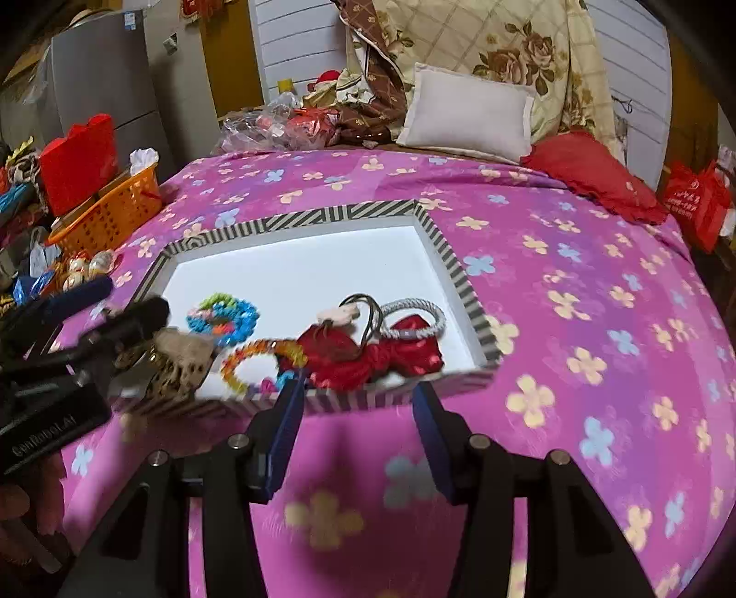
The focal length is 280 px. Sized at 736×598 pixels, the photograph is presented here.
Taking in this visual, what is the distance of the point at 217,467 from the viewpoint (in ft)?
0.201

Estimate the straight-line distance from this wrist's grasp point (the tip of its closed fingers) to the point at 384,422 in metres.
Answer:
0.061

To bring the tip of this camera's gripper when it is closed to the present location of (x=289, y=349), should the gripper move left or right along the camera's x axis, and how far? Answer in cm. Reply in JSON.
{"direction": "left", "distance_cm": 4.6}

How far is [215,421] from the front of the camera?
0.596ft

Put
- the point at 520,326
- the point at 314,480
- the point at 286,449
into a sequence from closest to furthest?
the point at 286,449
the point at 314,480
the point at 520,326

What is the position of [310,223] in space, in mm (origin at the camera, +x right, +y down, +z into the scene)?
(-53, -108, 319)

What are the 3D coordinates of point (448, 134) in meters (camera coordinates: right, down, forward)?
(0.274, -0.528, 0.671)

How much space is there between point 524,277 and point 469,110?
71.3 centimetres

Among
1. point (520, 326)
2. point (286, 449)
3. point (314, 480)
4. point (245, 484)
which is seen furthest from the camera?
point (520, 326)

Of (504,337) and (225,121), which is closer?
(504,337)

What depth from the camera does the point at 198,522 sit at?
0.128 metres

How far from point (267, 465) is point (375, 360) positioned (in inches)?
4.54

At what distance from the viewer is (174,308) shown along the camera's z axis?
0.890 ft

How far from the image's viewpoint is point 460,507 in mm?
130

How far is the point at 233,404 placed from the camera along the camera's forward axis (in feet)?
0.520

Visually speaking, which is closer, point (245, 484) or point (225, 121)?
point (245, 484)

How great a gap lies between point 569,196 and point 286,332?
0.580 metres

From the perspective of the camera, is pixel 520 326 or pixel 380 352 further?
pixel 520 326

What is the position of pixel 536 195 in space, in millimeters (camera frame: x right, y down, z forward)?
(331, -217, 403)

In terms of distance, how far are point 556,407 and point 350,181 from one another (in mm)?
412

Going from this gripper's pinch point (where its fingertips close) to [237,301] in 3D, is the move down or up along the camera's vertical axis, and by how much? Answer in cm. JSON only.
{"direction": "up", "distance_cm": 4.9}

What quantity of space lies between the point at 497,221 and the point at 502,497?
37.4 cm

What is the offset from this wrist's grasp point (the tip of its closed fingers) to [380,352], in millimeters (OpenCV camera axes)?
(15, -12, 53)

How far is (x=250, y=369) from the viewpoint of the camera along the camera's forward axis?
0.692ft

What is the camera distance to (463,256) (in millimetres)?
288

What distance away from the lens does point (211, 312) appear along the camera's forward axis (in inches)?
9.01

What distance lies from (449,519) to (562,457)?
0.103m
